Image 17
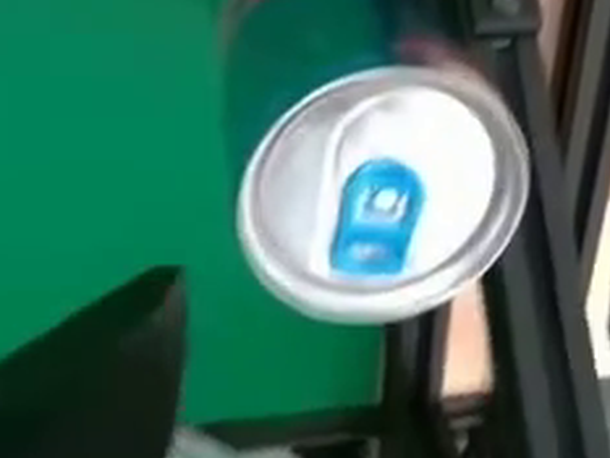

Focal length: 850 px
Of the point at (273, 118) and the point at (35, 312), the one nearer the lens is the point at (273, 118).
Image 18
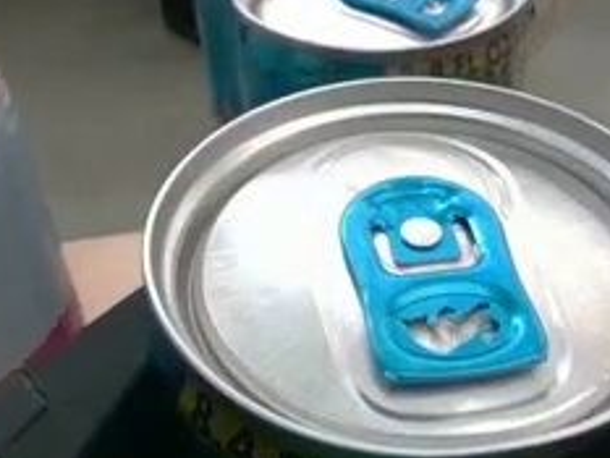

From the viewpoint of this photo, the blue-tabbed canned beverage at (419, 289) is 7.7 cm away.
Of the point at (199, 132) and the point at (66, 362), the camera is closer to the point at (66, 362).
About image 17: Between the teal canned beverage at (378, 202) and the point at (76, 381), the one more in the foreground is the point at (76, 381).
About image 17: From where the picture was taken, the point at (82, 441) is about 7.3 cm away.
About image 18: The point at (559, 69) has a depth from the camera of 221.4 cm.
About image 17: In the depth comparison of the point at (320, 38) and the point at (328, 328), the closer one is the point at (320, 38).
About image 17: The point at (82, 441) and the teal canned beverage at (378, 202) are 8.7 cm apart.
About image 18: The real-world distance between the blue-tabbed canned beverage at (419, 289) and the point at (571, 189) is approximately 2.3 cm.
